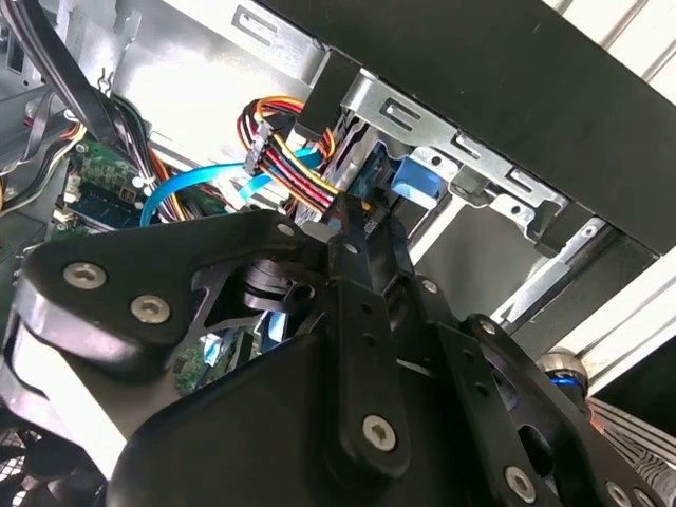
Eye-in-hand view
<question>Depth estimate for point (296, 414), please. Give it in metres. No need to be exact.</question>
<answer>Roughly 0.07 metres from the viewpoint.</answer>
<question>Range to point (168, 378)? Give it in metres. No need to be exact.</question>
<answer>The camera is 0.07 metres from point (168, 378).</answer>
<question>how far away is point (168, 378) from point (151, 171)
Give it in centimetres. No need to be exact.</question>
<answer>Roughly 19 centimetres in a straight line.</answer>
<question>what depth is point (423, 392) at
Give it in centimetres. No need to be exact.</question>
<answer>It's roughly 9 centimetres from the lens.</answer>
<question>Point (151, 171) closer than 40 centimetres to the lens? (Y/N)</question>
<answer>Y</answer>
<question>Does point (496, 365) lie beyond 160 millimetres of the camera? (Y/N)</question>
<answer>N</answer>
